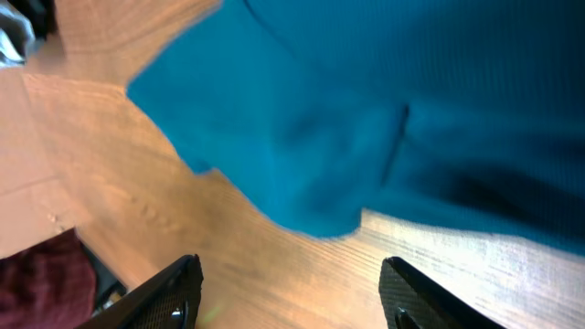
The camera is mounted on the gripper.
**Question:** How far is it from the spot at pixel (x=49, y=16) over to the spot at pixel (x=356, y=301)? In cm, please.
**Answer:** Around 53.2 centimetres, point to point.

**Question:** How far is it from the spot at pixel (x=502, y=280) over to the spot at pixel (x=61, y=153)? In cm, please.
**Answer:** Around 77.7 centimetres, point to point.

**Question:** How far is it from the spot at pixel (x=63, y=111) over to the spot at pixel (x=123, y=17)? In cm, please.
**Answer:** Around 33.7 centimetres, point to point.

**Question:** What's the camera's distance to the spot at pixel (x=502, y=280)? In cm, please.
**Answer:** The depth is 14.4 centimetres.

